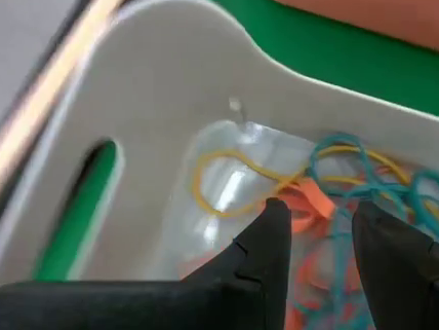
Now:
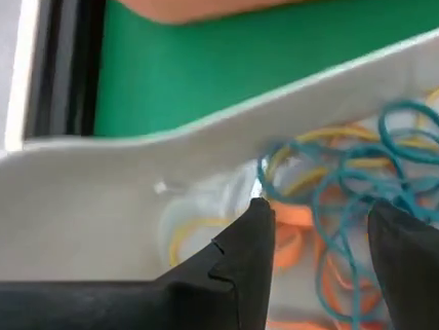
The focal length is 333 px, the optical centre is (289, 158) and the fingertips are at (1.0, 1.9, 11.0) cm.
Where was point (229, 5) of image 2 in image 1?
[326, 12]
